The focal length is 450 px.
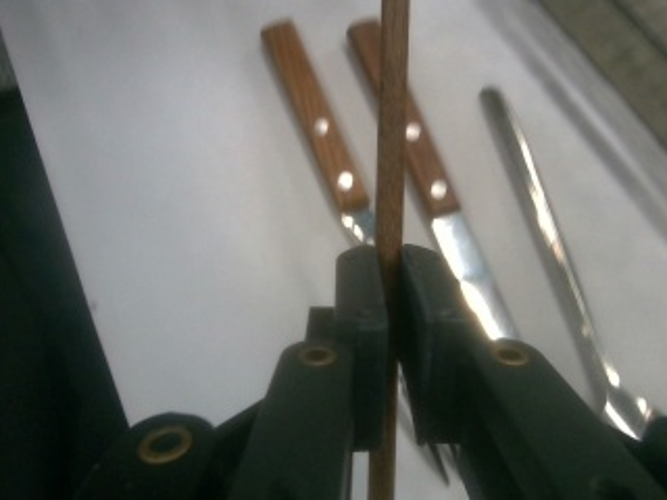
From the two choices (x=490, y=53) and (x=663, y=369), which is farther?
(x=490, y=53)

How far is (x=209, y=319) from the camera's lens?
0.578 ft

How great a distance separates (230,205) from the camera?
190 millimetres

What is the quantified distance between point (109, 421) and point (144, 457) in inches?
6.06

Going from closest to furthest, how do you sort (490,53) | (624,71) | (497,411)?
(497,411) < (624,71) < (490,53)

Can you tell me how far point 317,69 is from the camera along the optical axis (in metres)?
0.207

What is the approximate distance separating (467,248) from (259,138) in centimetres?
10.0

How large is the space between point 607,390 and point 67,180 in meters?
0.232

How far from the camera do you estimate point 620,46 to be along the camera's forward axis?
17.6 cm

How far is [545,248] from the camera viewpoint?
17.4cm

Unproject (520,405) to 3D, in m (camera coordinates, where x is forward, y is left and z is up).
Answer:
(0.059, -0.025, -0.020)

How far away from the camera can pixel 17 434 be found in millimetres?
180

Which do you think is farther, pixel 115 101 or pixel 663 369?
pixel 115 101

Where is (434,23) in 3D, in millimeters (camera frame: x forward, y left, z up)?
(210, -47, 106)

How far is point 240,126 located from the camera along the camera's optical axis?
0.201 m

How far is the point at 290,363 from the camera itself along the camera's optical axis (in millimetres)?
69

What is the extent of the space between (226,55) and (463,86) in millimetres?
110

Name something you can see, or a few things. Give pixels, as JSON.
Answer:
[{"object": "stick", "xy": [390, 126]}]
